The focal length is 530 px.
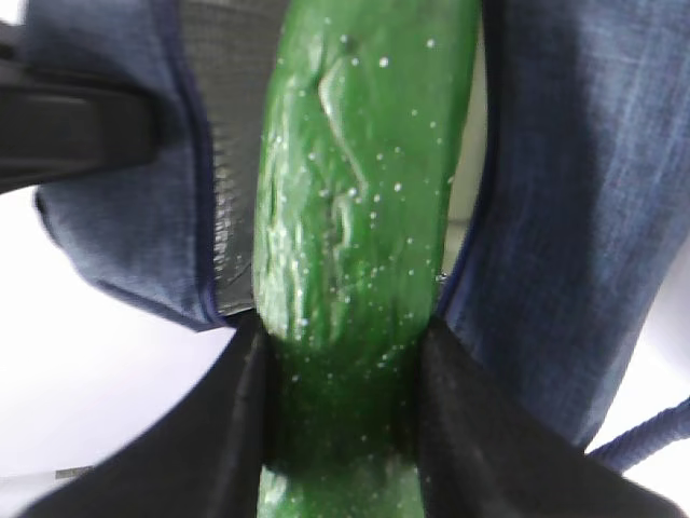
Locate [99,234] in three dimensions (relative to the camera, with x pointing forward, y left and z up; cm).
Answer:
(15.5, 7.2, 0.1)

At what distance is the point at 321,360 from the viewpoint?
0.299 ft

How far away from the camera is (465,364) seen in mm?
93

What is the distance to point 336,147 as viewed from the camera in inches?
3.33

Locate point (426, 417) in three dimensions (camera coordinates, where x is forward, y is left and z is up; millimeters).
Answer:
(90, -13, -30)

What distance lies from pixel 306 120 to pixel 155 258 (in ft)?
0.299

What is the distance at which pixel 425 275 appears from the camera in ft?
0.307

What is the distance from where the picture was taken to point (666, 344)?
0.232 metres

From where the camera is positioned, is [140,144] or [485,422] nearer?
[485,422]

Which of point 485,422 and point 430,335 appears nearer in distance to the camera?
point 485,422

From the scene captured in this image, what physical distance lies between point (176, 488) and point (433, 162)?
0.061m

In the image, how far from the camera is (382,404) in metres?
0.095

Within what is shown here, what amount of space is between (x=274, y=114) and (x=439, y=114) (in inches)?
1.08

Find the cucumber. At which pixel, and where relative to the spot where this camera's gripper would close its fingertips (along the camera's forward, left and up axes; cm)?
(356, 248), offset (-3.3, -0.3, 2.4)

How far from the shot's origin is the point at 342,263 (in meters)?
0.088

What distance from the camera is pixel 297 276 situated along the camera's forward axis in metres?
0.090

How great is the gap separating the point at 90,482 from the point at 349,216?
0.051m
